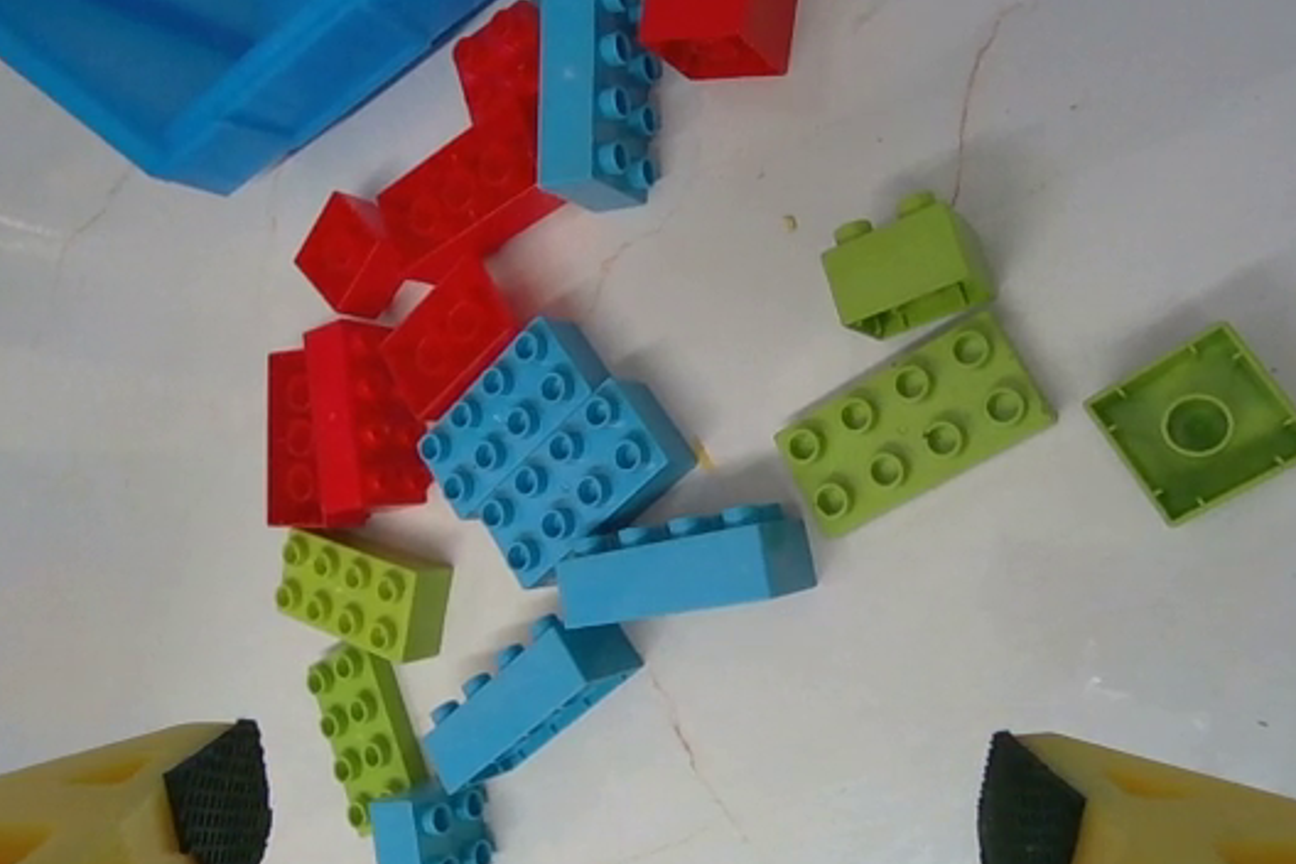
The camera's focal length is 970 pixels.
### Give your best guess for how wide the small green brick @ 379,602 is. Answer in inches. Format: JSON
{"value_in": 1.3}

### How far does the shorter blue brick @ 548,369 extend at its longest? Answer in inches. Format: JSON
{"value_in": 2.5}

